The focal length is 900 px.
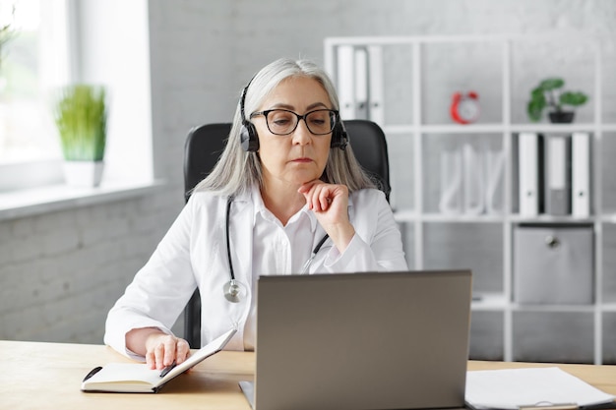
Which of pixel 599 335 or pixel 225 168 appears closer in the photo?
pixel 225 168

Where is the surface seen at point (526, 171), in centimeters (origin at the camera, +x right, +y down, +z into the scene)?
(89, -14, 368)

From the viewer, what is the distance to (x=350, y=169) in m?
2.12

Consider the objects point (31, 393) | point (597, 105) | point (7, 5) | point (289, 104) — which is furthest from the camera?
point (597, 105)

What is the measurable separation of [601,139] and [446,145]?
69cm

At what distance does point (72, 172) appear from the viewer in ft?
10.8

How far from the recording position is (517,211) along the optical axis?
3.92 m

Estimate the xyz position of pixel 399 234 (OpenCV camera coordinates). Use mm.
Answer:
(212, 69, 2102)

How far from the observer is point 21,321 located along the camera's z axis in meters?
2.93

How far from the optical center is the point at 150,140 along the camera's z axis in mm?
3641

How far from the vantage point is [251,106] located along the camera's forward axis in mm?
2045

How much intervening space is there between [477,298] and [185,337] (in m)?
2.07

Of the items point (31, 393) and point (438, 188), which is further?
point (438, 188)

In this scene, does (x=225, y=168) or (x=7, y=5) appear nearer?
(x=225, y=168)

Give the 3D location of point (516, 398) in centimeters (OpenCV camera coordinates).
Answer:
(33, 30, 142)

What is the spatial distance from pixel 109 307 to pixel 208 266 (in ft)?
5.10

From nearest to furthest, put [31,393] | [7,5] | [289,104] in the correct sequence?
[31,393] → [289,104] → [7,5]

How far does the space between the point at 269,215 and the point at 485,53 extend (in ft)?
7.74

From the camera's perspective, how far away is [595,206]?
145 inches

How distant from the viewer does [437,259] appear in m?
4.22

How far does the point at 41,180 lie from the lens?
134 inches

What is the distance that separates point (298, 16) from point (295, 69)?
232cm

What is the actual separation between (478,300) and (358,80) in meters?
1.08
